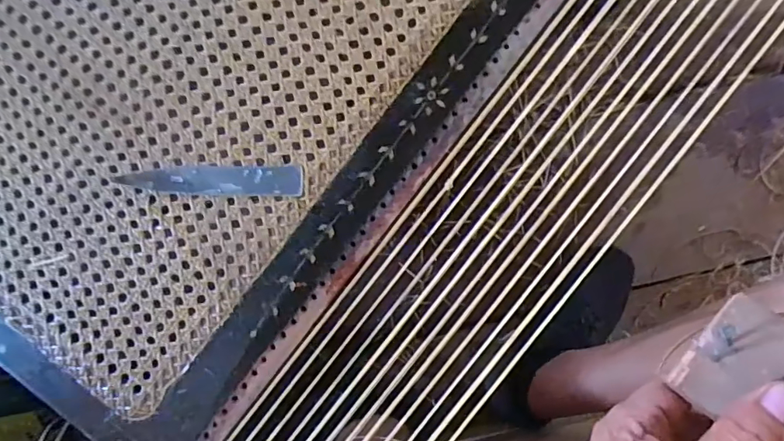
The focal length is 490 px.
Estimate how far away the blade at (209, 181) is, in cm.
37.9
